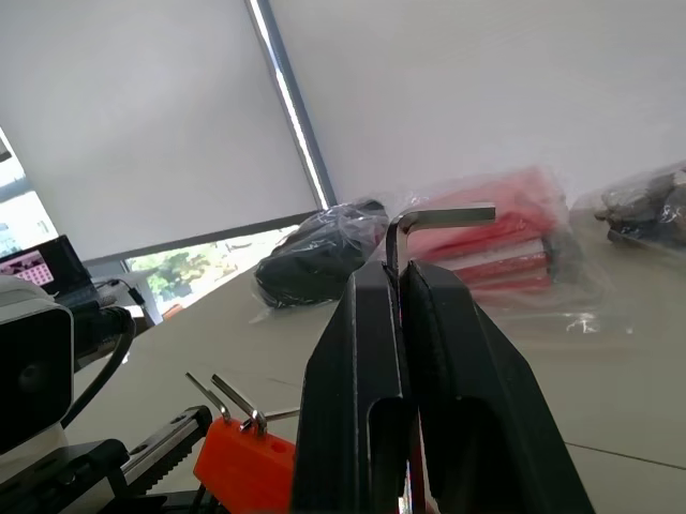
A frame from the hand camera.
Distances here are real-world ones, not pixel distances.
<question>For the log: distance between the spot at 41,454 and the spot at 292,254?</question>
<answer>I get 43.6 cm.</answer>
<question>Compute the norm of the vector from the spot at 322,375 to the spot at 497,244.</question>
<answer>Approximately 36.0 cm.</answer>
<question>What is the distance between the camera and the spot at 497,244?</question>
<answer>The depth is 39.2 cm.</answer>
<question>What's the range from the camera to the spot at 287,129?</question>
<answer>It's roughly 92.5 cm from the lens.</answer>
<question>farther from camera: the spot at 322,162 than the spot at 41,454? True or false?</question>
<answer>True</answer>
